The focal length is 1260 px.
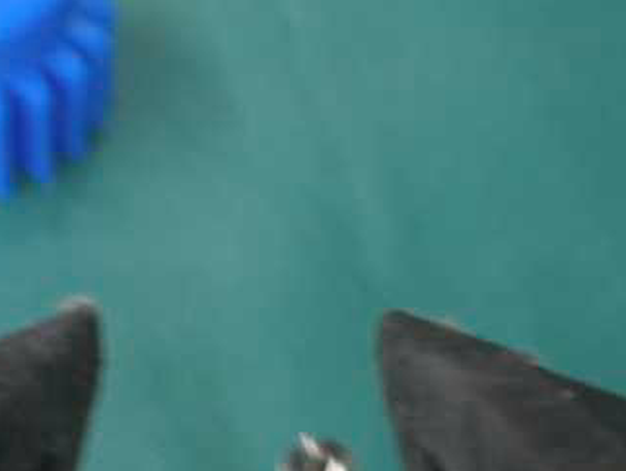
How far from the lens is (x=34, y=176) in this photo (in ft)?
0.876

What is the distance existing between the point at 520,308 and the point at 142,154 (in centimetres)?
8.8

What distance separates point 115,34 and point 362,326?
9.4 centimetres

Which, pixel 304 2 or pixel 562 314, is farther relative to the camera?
pixel 304 2

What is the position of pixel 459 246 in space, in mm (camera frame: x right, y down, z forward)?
(32, 2, 277)

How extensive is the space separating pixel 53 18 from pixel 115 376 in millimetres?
71

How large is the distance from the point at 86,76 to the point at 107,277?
41 millimetres

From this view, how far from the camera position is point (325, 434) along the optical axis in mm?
246

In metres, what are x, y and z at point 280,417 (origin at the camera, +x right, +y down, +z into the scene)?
(-0.006, 0.036, 0.247)

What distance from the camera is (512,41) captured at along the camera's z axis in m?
0.315

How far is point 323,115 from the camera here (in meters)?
0.293

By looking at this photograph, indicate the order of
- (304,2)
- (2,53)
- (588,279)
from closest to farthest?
(2,53)
(588,279)
(304,2)

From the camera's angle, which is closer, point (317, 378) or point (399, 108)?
point (317, 378)

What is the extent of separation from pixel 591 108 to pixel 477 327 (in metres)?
0.072

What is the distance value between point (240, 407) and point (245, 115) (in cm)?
7.4

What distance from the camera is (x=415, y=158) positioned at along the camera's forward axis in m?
0.289

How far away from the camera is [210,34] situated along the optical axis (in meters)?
0.302

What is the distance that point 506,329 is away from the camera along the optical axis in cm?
26.6

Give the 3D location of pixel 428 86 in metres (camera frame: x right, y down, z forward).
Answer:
(0.027, -0.035, 0.302)

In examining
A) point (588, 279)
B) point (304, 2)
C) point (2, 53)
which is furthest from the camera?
point (304, 2)

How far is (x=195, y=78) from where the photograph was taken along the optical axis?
293mm

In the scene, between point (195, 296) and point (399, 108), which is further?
point (399, 108)

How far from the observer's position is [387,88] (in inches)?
11.82
